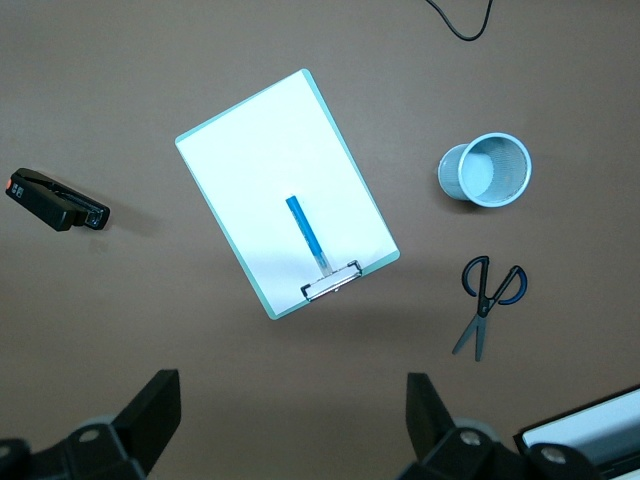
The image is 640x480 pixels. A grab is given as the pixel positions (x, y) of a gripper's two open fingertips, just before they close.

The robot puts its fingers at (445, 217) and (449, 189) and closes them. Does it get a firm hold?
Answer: No

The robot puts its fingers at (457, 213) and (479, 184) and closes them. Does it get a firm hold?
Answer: Yes

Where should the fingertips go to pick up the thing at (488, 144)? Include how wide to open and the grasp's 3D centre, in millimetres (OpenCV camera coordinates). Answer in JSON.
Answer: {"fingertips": [[475, 216], [477, 188]], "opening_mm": 37, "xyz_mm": [202, -52, 505]}

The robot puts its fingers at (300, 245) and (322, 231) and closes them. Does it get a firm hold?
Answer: Yes

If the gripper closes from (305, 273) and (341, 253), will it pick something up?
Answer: No

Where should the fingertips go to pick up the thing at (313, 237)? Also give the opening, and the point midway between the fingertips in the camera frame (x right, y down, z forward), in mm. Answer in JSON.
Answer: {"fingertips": [[294, 234], [318, 223]], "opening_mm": 39, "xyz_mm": [-24, -19, 578]}

